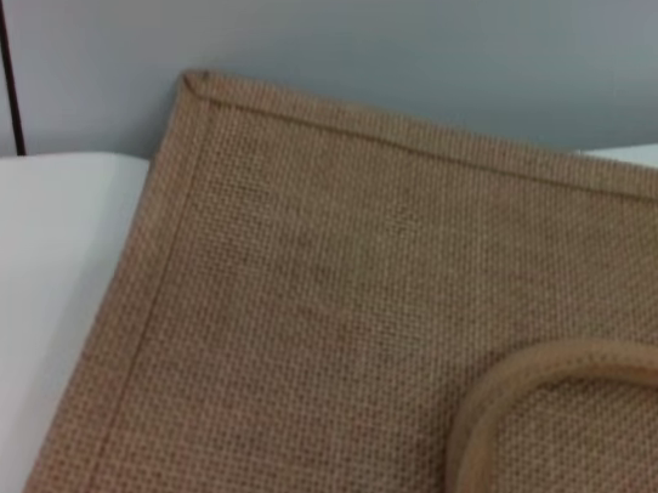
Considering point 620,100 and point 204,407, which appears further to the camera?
point 620,100

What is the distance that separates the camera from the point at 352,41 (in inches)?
10.25

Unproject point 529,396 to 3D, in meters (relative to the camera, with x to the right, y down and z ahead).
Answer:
(0.060, 0.045, 0.218)

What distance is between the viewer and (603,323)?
9.37 inches

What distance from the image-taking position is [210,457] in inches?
7.82

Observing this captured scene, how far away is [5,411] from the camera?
0.211m

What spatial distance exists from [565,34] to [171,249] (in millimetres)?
160

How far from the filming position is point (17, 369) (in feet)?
0.719

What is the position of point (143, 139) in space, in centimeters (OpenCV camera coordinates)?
(-7.0, -4.1, 28.2)

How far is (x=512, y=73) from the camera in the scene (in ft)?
0.925

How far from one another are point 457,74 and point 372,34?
40 mm

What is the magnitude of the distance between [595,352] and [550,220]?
0.054 meters

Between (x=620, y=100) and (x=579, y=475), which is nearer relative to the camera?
(x=579, y=475)

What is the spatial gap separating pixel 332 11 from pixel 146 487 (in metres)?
0.160

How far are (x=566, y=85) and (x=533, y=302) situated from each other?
0.100 m

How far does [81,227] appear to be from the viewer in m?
0.252

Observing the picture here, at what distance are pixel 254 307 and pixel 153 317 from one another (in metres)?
0.030

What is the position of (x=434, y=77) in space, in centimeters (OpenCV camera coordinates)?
(3.9, -6.3, 27.8)

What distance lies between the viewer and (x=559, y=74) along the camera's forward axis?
0.938ft

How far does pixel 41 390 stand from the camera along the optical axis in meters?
0.215
